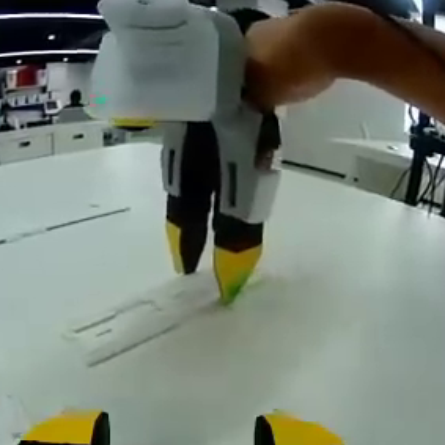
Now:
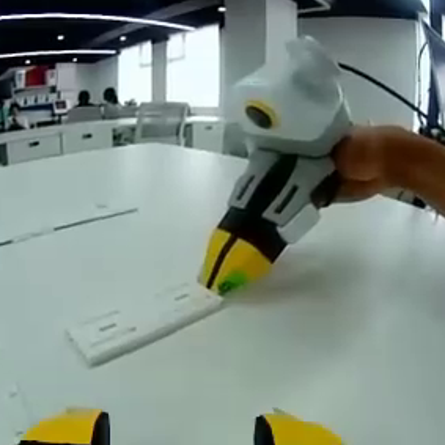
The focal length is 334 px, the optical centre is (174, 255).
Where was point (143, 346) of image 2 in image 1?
[139, 347]
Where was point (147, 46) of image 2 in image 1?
hidden
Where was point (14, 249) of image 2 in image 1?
[7, 249]
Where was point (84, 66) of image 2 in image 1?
[75, 66]
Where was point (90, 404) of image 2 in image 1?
[88, 405]
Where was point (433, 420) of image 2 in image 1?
[428, 417]
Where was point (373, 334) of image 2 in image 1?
[367, 332]
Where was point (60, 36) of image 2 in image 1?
[51, 36]
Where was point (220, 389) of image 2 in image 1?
[217, 388]
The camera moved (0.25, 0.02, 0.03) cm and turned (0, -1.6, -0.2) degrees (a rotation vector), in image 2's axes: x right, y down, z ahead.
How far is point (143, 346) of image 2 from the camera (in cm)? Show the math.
Same point in image 1: (139, 347)
Lens distortion: small
Without the rotation = (139, 347) rotated by (0, 1.6, 0.2) degrees = (148, 347)
Disparity in x = 148 - 143 = 5 px, too small to triangulate
Estimated depth: about 20.1 cm
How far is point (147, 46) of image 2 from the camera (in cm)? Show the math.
Same point in image 1: hidden, so can't triangulate
Estimated depth: about 517.9 cm
